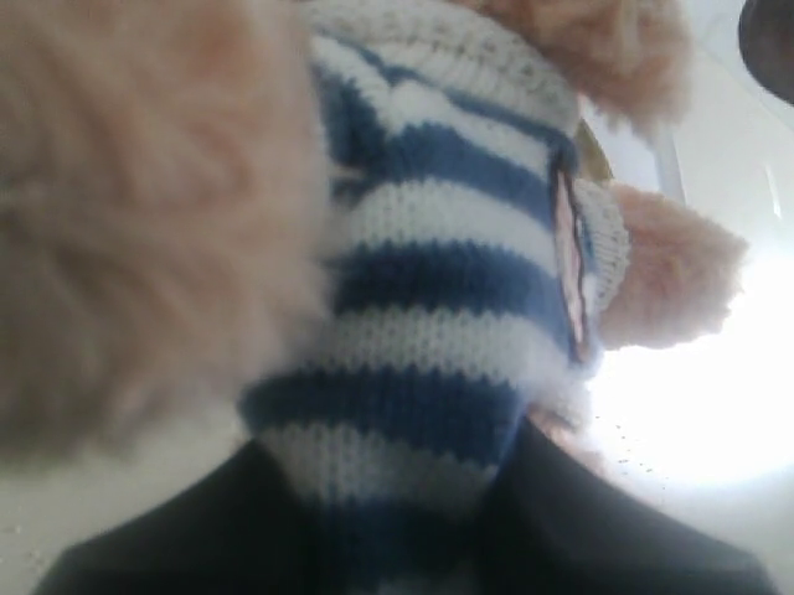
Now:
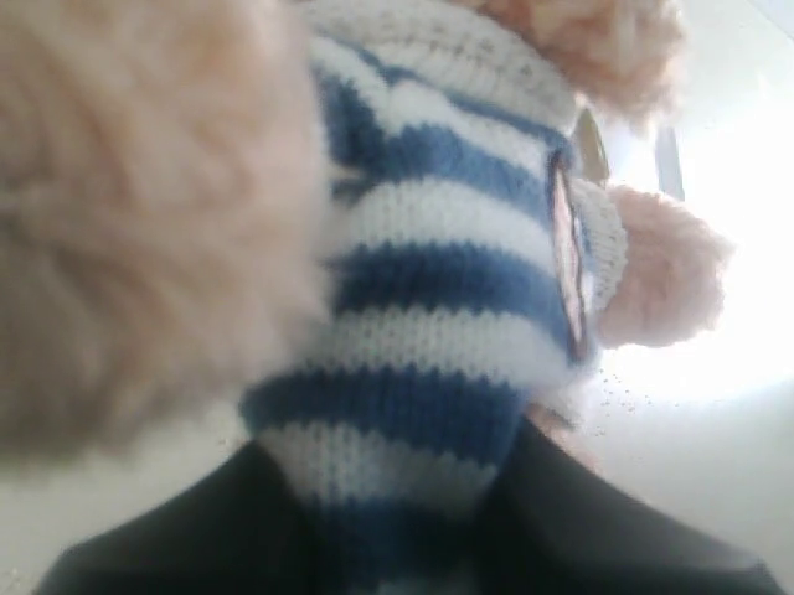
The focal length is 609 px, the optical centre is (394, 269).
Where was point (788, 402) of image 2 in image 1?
out of view
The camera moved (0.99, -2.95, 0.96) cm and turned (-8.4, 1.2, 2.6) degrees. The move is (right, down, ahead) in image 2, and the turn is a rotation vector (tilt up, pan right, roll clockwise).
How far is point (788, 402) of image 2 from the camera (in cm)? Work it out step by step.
In image 1: out of view, so can't triangulate
Depth ≈ 67.5 cm
